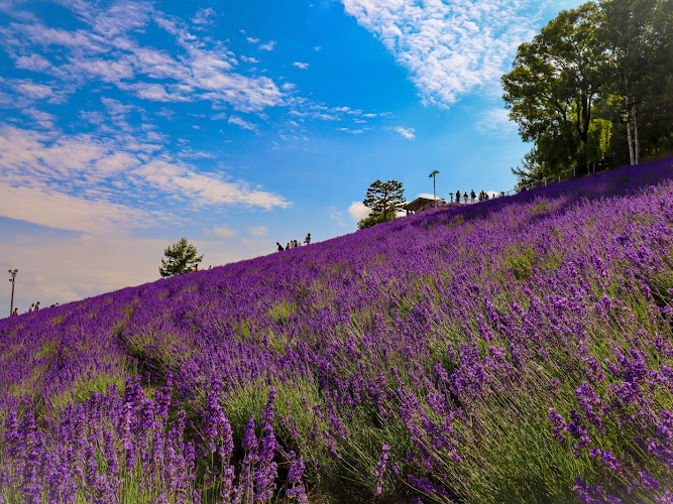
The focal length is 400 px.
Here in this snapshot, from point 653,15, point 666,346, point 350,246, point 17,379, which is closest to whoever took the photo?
point 666,346

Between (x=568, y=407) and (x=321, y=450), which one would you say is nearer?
(x=568, y=407)

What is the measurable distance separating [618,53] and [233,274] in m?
26.2

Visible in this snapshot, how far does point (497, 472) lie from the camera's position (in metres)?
1.63

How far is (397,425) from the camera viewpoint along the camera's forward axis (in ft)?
7.36

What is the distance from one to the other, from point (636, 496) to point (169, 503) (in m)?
1.76

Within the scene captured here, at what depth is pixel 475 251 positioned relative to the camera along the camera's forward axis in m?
5.12

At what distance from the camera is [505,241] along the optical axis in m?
5.25

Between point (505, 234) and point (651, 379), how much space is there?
4.87 meters

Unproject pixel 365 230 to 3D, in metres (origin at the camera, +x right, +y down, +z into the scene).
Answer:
(1.14, -0.83, 15.37)

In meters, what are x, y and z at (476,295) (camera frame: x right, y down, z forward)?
(1.22, 0.38, 3.44)

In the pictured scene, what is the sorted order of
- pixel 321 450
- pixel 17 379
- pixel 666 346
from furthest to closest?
pixel 17 379 > pixel 321 450 > pixel 666 346

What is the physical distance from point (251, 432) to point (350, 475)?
64cm

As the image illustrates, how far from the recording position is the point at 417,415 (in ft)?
6.53

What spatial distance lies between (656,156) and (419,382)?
38.7 metres

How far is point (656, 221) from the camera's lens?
391 cm

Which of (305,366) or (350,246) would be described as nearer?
(305,366)

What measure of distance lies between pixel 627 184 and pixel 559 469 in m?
8.39

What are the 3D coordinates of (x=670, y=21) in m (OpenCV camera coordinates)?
(17.80, -12.27, 20.95)

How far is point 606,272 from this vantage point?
8.79ft

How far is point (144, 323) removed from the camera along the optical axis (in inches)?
253

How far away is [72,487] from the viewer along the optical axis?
1.76 metres
